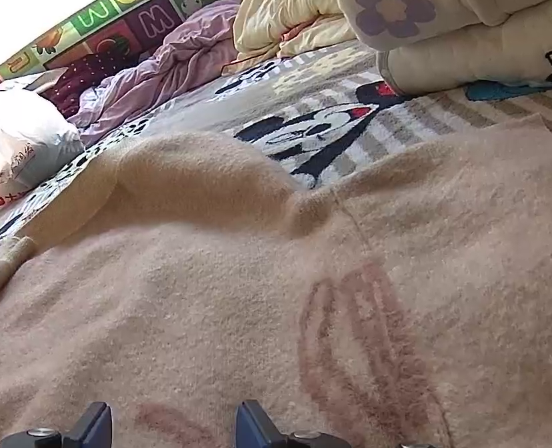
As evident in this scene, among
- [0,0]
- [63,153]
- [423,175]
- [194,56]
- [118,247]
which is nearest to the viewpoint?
[423,175]

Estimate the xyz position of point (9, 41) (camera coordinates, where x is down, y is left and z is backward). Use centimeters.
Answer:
(-75.6, 98.6, -164.4)

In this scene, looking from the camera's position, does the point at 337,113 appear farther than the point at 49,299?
Yes

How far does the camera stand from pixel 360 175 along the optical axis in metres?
0.223

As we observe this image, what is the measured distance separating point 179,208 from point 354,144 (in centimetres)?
12.8

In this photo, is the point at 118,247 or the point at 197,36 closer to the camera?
the point at 118,247

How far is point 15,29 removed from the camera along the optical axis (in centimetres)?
163.3

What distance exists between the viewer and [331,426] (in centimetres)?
13.3

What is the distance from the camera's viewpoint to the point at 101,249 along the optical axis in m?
0.344

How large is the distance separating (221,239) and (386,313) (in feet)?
0.418

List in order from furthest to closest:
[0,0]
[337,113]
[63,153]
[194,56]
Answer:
1. [0,0]
2. [194,56]
3. [63,153]
4. [337,113]

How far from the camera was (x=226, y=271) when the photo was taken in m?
0.234

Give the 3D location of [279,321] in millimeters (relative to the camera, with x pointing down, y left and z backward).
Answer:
(36, -1, -186)

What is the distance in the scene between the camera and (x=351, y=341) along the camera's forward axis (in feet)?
0.522

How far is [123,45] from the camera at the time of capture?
1602mm

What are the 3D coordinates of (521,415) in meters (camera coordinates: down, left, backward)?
(0.044, -0.064, -0.108)

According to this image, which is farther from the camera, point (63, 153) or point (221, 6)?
point (221, 6)

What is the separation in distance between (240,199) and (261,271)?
0.067 metres

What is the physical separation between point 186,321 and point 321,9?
2.580 feet

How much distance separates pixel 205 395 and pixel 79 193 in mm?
298

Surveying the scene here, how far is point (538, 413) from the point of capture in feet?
0.347

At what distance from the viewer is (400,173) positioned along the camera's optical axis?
0.217m

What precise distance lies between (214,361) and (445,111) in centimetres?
24.0
